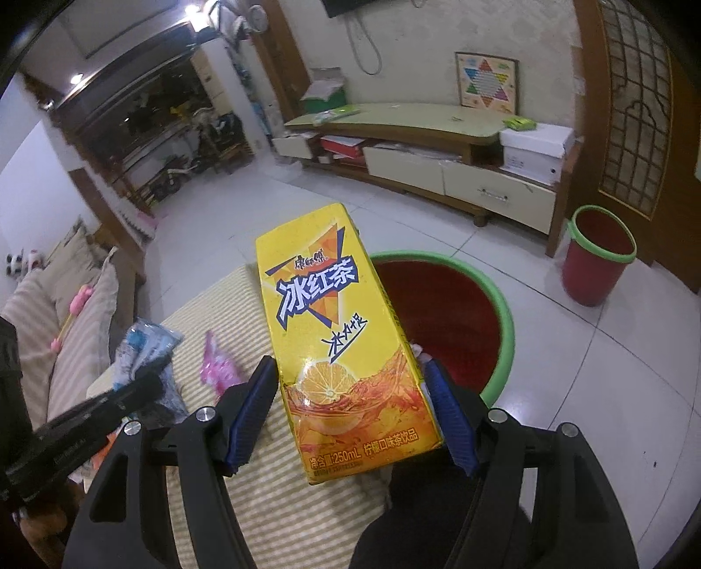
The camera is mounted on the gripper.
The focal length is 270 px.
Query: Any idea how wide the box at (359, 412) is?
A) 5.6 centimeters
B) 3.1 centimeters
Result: A
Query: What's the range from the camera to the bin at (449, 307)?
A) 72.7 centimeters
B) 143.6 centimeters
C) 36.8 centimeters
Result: C
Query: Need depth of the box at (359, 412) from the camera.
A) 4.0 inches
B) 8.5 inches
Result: A
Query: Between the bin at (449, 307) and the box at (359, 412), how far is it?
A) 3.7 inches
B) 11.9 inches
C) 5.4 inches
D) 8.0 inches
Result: B
